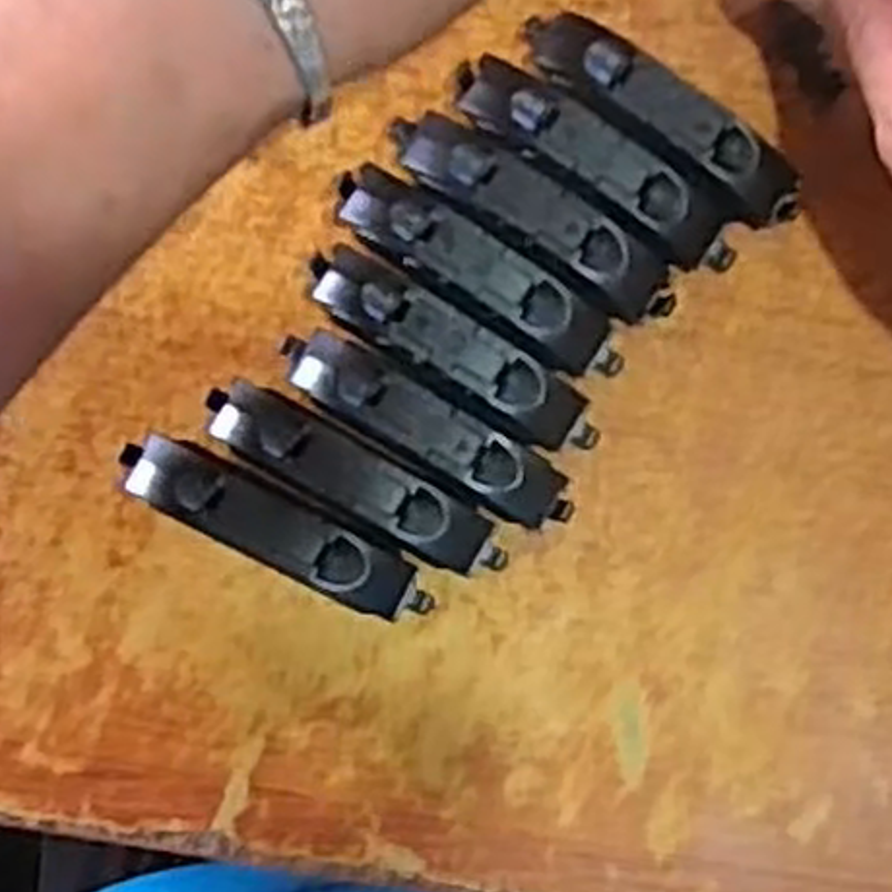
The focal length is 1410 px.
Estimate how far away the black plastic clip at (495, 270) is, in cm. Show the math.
Edges: (339, 183), (620, 367)
Real size: about 8.5 cm
Size in the image = sqrt((620 - 339)^2 + (367 - 183)^2) = 336 px
Depth = focal length * real size / size in the image = 1410 * 8.5 / 336 = 35.7 cm
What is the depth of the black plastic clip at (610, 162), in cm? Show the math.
Edges: (460, 68), (730, 262)
Real size: about 8.5 cm
Size in the image = sqrt((730 - 460)^2 + (262 - 68)^2) = 332 px
Depth = focal length * real size / size in the image = 1410 * 8.5 / 332 = 36.1 cm
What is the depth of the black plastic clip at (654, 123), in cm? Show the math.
Edges: (539, 16), (795, 213)
Real size: about 8.3 cm
Size in the image = sqrt((795 - 539)^2 + (213 - 16)^2) = 323 px
Depth = focal length * real size / size in the image = 1410 * 8.3 / 323 = 36.2 cm
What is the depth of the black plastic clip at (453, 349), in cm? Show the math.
Edges: (312, 264), (594, 446)
Real size: about 8.5 cm
Size in the image = sqrt((594 - 312)^2 + (446 - 264)^2) = 336 px
Depth = focal length * real size / size in the image = 1410 * 8.5 / 336 = 35.7 cm
